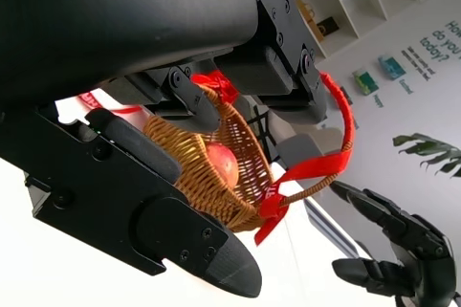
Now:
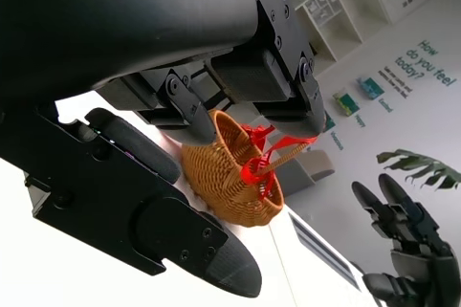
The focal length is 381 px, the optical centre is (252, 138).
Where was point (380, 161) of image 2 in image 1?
[396, 144]
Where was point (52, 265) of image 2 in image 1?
[61, 240]
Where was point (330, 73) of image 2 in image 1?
[350, 50]
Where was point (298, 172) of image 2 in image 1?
[311, 149]
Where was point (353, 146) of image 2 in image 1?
[369, 126]
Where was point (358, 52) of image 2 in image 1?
[381, 29]
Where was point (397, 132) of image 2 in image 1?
[415, 115]
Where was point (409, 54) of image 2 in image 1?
[436, 35]
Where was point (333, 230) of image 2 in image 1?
[342, 208]
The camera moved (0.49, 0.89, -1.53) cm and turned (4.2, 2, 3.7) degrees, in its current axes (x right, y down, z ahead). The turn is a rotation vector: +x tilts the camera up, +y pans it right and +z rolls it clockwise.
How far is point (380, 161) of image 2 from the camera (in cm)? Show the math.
Match in image 1: (396, 144)
Lens distortion: small
Without the rotation = (396, 144) rotated by (-4.2, -2, -3.7) degrees = (382, 163)
Shift in x = 382 - 380 = 2 px, too small to triangulate
Depth: about 197.4 cm
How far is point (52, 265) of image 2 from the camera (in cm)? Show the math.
Match in image 1: (61, 240)
Lens distortion: small
Without the rotation = (61, 240) rotated by (-4.2, -2, -3.7) degrees = (47, 286)
Shift in y = 286 - 265 = 21 px
Pixels from centre = 286 - 138 = 148 px
Depth = (focal length * move down - pixels from centre * move ahead) / shift = (381 * 0.89 - 148 * (-1.53)) / 21 = (339.09 - (-226.44)) / 21 = 565.53 / 21 = 26.9 cm
